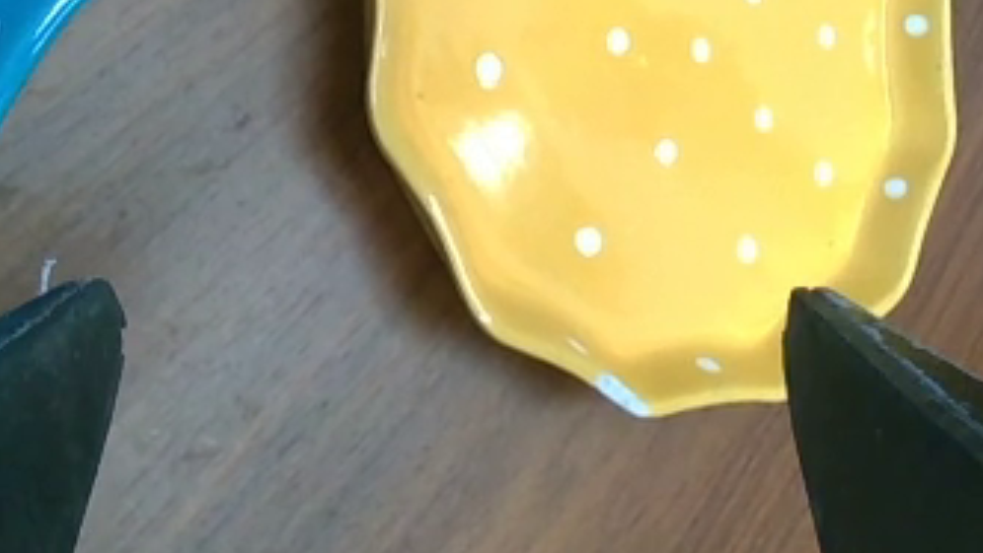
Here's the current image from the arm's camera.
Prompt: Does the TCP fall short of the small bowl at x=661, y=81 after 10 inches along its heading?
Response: No.

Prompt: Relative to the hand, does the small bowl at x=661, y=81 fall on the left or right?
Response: Right.

